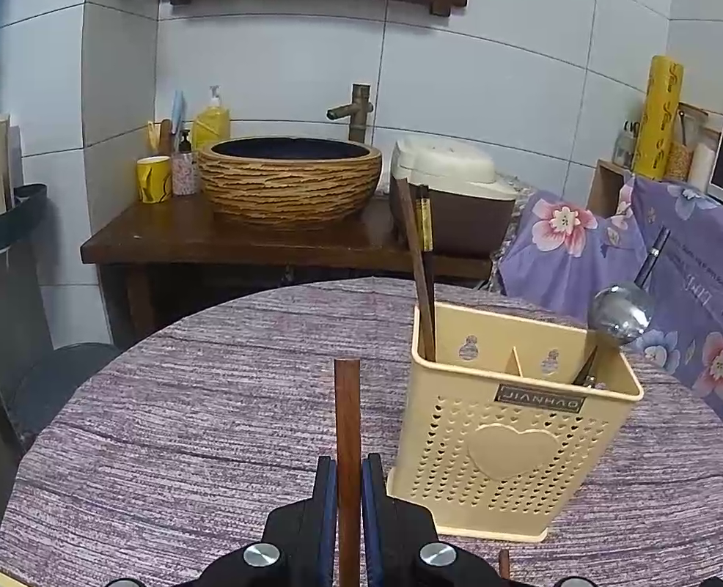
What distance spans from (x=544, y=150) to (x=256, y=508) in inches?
49.16

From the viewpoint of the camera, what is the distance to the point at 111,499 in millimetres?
285

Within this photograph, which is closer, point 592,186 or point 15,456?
point 15,456

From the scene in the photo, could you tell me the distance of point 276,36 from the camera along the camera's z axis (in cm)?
102.4

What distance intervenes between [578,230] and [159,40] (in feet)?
3.671

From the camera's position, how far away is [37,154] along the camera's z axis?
2.334ft

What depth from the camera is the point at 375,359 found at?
495 millimetres

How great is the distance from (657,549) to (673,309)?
0.765 meters

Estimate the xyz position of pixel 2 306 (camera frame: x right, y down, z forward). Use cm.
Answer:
(-70.9, -0.1, 68.5)

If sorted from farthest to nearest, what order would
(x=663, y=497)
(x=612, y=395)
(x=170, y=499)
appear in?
(x=663, y=497)
(x=170, y=499)
(x=612, y=395)

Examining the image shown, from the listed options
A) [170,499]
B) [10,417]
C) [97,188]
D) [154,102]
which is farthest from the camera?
[154,102]

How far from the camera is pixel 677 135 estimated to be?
97.2 centimetres

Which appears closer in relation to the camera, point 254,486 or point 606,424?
point 606,424

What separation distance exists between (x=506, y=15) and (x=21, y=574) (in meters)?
1.424

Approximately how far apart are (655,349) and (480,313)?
2.798 ft

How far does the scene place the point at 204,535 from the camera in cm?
27.6

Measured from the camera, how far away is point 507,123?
117.2 cm

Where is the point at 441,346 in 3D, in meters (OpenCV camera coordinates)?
(0.054, 0.035, 0.301)

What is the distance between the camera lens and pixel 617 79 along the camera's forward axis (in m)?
1.106

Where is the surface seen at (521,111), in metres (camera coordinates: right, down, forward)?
(0.453, -0.530, 1.158)

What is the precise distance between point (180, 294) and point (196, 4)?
2.558 feet

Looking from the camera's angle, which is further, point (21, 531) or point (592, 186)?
point (592, 186)

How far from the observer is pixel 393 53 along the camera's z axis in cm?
107.1
